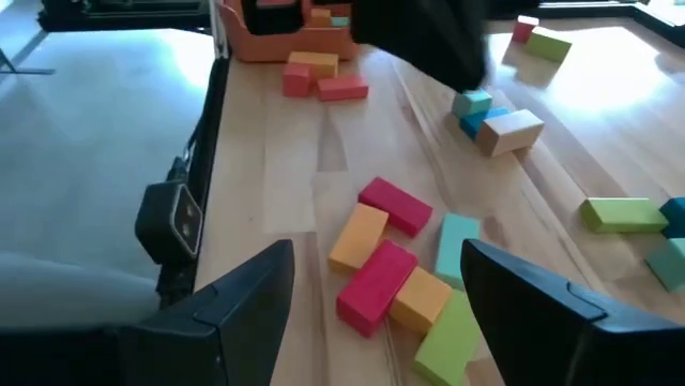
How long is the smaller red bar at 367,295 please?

Looks like 6.3 centimetres.

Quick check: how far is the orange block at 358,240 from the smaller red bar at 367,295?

Close to 5.4 centimetres.

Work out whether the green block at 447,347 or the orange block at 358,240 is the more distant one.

The orange block is further.

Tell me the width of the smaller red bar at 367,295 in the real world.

About 3.0 centimetres, judging by the image.

